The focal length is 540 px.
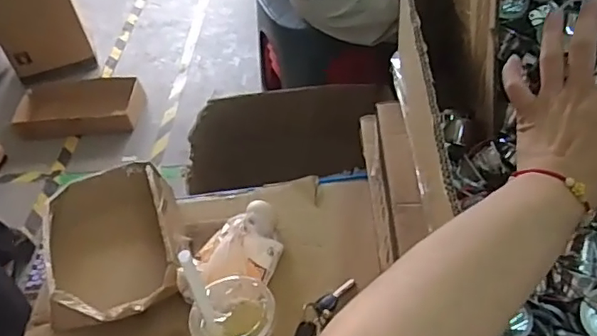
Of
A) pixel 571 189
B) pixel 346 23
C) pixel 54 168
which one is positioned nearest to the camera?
pixel 571 189

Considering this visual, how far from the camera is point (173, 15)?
2101 millimetres

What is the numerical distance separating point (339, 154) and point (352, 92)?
0.134 meters

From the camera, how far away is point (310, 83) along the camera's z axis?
1158mm

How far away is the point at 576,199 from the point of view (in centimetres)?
33.0

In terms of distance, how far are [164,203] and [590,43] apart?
0.613m

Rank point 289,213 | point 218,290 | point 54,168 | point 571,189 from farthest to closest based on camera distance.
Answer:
point 54,168 > point 289,213 > point 218,290 > point 571,189

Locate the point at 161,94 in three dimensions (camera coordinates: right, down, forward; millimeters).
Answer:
(-452, -246, 1851)

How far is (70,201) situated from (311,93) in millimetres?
527

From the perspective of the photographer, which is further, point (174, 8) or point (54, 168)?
point (174, 8)

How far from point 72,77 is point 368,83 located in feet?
4.105

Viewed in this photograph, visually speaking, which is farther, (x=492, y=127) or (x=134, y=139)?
(x=134, y=139)

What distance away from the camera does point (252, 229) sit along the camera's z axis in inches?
30.12

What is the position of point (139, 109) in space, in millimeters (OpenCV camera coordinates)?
(-513, -188, 1806)

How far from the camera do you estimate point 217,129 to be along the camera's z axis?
115.7 centimetres

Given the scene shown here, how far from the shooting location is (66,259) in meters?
0.788

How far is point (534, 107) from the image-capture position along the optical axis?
1.225 ft

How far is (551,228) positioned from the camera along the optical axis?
0.323m

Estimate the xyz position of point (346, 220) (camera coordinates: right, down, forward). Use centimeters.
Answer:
(7.2, 7.7, 80.5)

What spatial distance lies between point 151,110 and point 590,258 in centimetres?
161.2

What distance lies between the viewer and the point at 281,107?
1163 mm

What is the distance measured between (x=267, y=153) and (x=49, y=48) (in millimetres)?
1107

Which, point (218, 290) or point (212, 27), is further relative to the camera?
point (212, 27)
